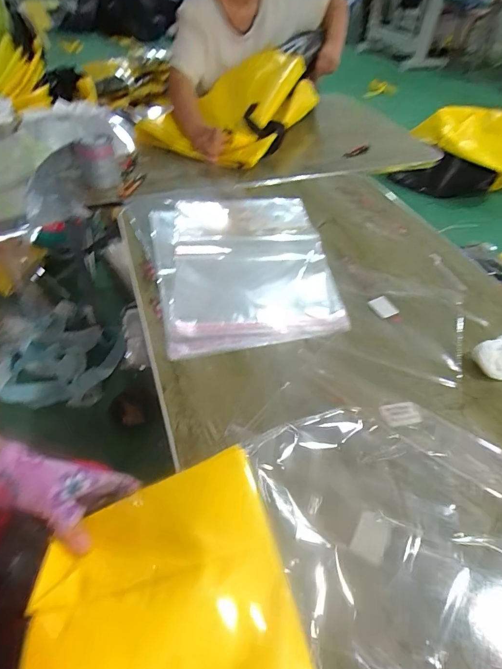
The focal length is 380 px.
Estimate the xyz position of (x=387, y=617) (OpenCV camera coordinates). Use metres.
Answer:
(0.119, 0.247, 0.347)

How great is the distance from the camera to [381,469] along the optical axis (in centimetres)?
43.5

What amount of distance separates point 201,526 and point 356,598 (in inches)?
6.03

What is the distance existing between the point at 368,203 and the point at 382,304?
1.042 ft

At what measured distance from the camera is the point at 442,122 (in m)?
1.865

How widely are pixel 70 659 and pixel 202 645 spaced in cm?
9.0

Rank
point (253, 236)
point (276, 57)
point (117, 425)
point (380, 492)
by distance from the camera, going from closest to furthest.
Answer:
point (380, 492), point (253, 236), point (117, 425), point (276, 57)

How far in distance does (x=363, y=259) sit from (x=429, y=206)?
1.419m

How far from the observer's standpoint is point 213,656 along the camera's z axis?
0.930 feet

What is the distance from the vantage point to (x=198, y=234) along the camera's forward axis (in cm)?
72.7

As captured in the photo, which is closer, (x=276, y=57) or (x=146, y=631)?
(x=146, y=631)

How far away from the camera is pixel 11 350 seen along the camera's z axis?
105.8 cm

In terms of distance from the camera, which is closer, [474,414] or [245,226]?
[474,414]

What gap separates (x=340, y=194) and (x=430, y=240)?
0.235 m

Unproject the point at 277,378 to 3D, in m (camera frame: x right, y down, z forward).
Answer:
(0.035, 0.057, 0.513)

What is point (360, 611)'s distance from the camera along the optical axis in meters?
0.346

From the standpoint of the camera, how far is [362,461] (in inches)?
17.10

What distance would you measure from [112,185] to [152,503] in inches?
28.64

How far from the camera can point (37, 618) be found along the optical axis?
0.281 metres

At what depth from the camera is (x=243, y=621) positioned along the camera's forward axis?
300 millimetres

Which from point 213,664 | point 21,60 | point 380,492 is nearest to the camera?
point 213,664

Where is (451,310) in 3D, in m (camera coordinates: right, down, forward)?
(0.321, -0.040, 0.619)

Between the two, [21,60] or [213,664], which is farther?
[21,60]
